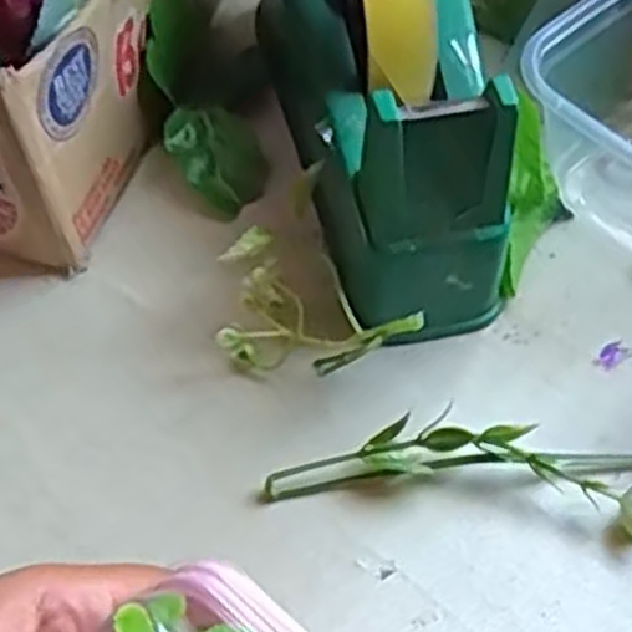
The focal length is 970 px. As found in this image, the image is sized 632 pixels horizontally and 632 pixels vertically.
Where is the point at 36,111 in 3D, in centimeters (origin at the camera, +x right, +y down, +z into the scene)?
(-9.5, -6.9, 34.9)

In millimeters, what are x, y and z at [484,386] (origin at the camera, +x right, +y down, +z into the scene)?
(63, 26, 360)

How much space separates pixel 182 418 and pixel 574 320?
155mm

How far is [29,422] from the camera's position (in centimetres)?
35.8

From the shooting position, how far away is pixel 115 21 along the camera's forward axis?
37.9cm

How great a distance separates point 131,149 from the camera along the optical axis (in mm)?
424

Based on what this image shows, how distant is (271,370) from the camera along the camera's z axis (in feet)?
1.198

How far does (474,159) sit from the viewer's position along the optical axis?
32.3 cm

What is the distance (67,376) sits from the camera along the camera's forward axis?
0.368m

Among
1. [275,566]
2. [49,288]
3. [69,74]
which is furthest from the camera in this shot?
[49,288]

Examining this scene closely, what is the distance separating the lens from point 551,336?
373mm

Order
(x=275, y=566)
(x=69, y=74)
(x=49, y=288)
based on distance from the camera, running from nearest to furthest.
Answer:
(x=275, y=566) < (x=69, y=74) < (x=49, y=288)

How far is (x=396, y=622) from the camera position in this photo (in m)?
0.306

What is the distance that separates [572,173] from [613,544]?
0.170 meters

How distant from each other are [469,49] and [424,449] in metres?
0.152

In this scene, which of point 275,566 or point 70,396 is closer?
point 275,566

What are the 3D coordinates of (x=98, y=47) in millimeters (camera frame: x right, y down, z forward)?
(-79, -97, 373)

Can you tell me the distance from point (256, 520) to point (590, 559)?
0.114 m

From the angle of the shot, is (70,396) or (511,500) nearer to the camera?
(511,500)

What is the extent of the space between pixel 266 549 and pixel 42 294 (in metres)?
0.142

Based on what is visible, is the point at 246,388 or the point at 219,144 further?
the point at 219,144

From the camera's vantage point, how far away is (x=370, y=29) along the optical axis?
0.352m

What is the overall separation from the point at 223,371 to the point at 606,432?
14.4 cm
